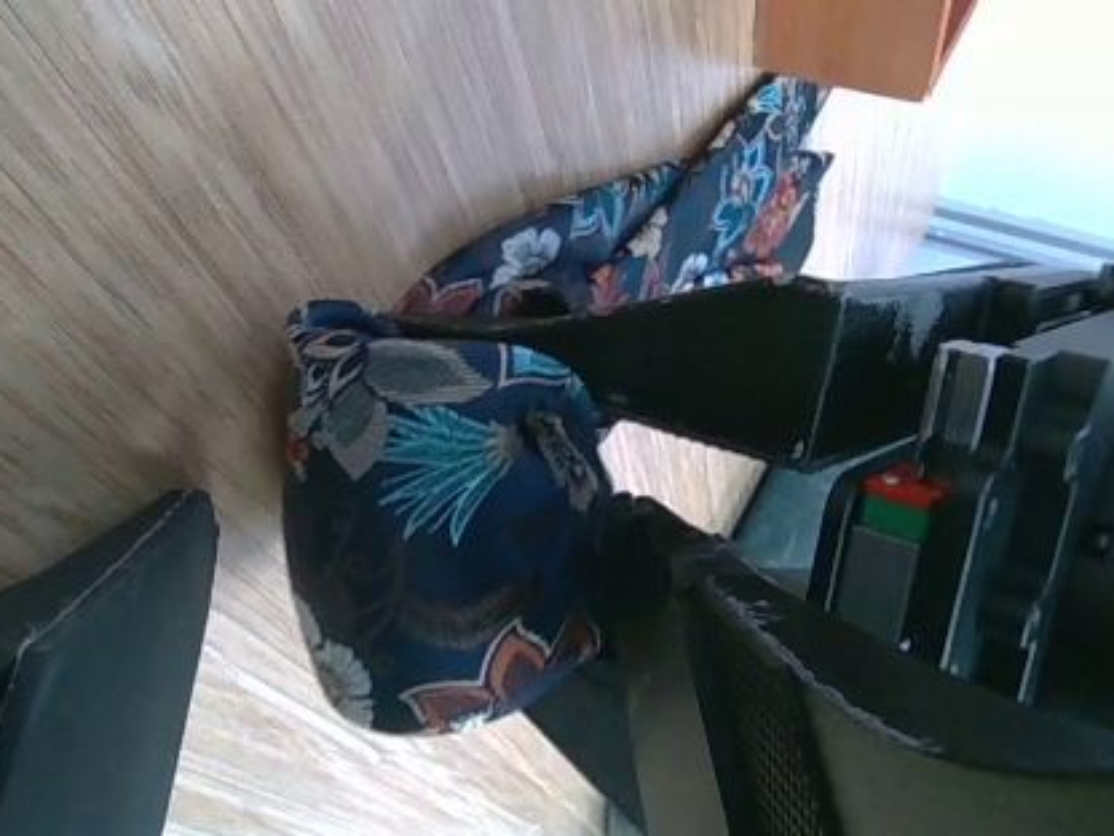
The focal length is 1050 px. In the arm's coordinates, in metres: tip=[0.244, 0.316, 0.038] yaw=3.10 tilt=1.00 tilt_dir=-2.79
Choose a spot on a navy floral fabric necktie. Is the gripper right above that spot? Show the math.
Navy floral fabric necktie: pixel (448, 486)
Going straight down, the gripper lands at: (264, 451)
Gap right in the image ≈ -0.010 m (measured in the arm's xy plane; from this camera angle, the point appears right of the landing spot)
Gap up in the image ≈ 0.017 m (measured in the arm's xy plane; from this camera angle, the point appears below the landing spot)
Image right, in the arm's axes = (cos(yaw), sin(yaw)) = (cos(3.10), sin(3.10)) = (-0.999, 0.042)
Image up, in the arm's axes = (-sin(yaw), cos(yaw)) = (-0.042, -0.999)
Move = gap right × image right + gap up × image up = -0.010 × (-0.999, 0.042) + 0.017 × (-0.042, -0.999) = (0.009, -0.017) m
Target = tip + move = (0.244, 0.316) + (0.009, -0.017) = (0.253, 0.299) m
Distance to move = √(0.009² + (-0.017)²) = 0.019 m
Lined up (within 0.02 m)? 0.019 < 0.02, so yes
